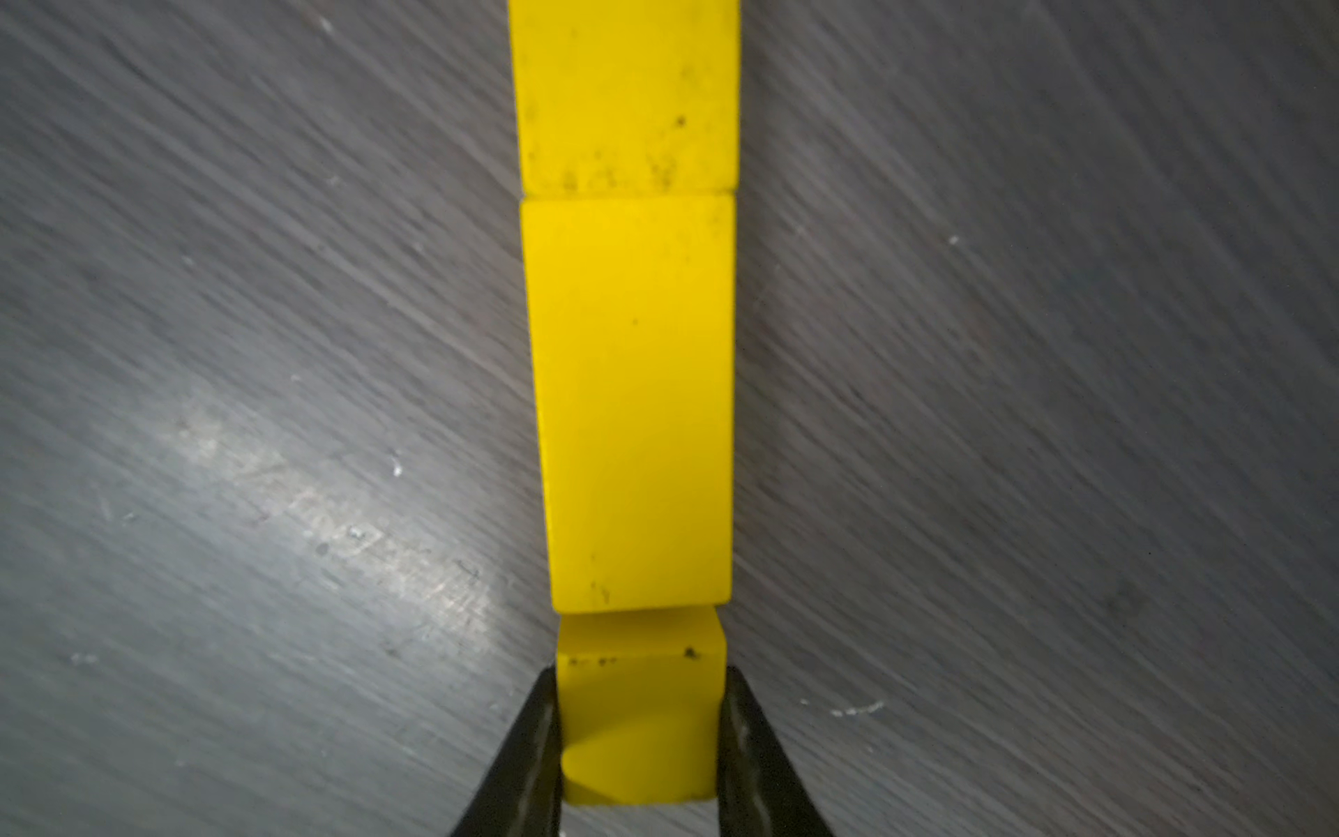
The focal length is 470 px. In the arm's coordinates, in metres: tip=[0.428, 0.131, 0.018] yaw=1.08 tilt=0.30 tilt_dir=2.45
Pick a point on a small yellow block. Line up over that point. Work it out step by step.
Small yellow block: at (641, 725)
Where the gripper would land: (652, 688)
Gap right in the image ≈ -0.002 m
Gap up in the image ≈ 0.004 m
Image right, in the arm's axes = (cos(yaw), sin(yaw)) = (cos(1.08), sin(1.08)) = (0.471, 0.882)
Image up, in the arm's axes = (-sin(yaw), cos(yaw)) = (-0.882, 0.471)
Move = gap right × image right + gap up × image up = -0.002 × (0.471, 0.882) + 0.004 × (-0.882, 0.471) = (-0.004, 0.000) m
Target = tip + move = (0.428, 0.131) + (-0.004, 0.000) = (0.424, 0.131) m
Length of the move = √((-0.004)² + 0.000²) = 0.004 m
Lined up to begin with (within 0.02 m)? 0.004 < 0.02, so yes
